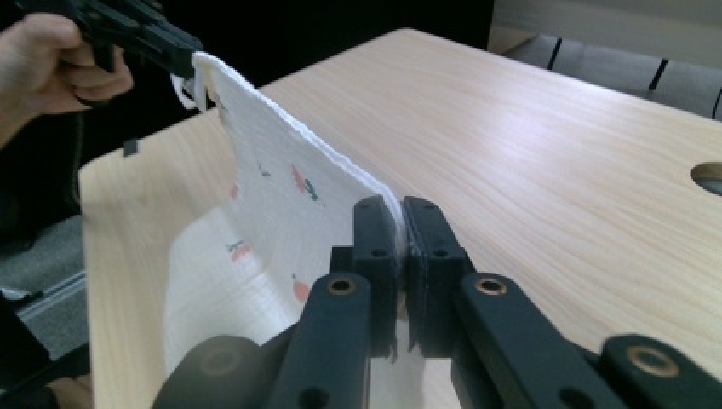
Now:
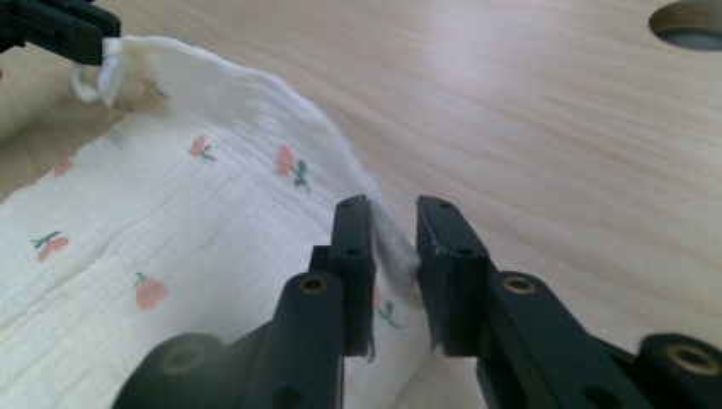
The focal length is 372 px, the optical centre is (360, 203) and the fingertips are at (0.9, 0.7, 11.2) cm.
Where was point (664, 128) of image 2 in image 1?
[696, 239]
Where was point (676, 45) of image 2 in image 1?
[707, 189]
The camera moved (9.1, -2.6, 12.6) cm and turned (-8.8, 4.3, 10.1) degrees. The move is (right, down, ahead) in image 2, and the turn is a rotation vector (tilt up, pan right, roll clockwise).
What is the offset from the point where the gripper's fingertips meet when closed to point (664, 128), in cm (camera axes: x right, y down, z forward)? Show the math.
Match in image 1: (696, 239)
Lens distortion: small, but there's too little parallax to triangulate reliably
Depth by eye ≈ 16.6 cm
Right of the camera ≈ 13.8 cm
Down from the camera ≈ -3.4 cm
From the fingertips = (right, down, depth) − fingertips = (13.8, -3.4, 16.6) − (0.9, 0.7, 11.2) = (12.9, -4.1, 5.4) cm
Between the fingers? no
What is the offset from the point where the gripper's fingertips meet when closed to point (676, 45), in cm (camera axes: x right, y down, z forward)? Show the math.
Match in image 1: (707, 189)
Lens distortion: small
With the camera's turn undone = (707, 189) rotated by (8.8, -4.3, -10.1) degrees = (655, 77)
Disparity in y = 77 − 45 = 32 px
Pixels from centre = 77 − 203 = -126 px
Depth = (focal length × move down − pixels from centre × move ahead) / disparity = (372 × (-2.6) − (-126) × 12.6) / 32 = (-967.2 − (-1587.6)) / 32 = 620.4 / 32 = 19.4 cm
Right of the camera ≈ 16.7 cm
Down from the camera ≈ -8.4 cm
From the fingertips = (right, down, depth) − fingertips = (16.7, -8.4, 19.4) − (0.9, 0.7, 11.2) = (15.8, -9.1, 8.2) cm
Between the fingers? no
